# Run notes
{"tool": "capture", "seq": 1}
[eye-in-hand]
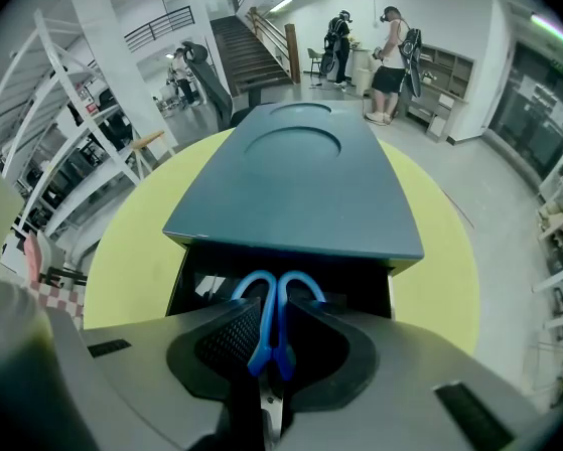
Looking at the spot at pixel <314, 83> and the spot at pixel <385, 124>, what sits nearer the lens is the spot at pixel <385, 124>.
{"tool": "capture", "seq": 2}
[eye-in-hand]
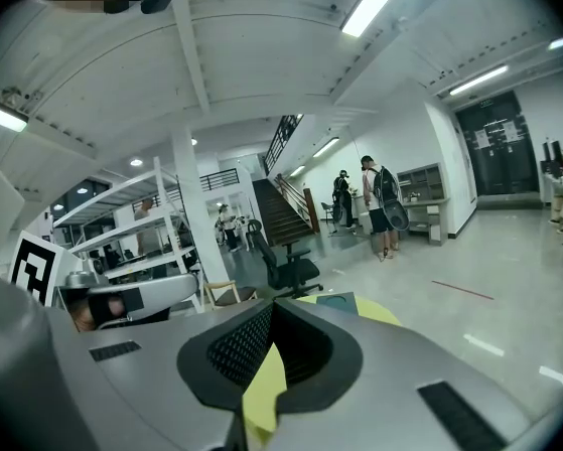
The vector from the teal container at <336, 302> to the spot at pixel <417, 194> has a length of 288.3 centimetres.
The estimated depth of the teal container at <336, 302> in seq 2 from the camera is 50.0 centimetres.
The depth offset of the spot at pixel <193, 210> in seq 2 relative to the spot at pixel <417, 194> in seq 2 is -54.5 centimetres.
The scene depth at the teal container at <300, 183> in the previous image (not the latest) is 10.0 centimetres.
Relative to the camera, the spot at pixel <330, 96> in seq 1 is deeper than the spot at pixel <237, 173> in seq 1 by 150.5 centimetres.
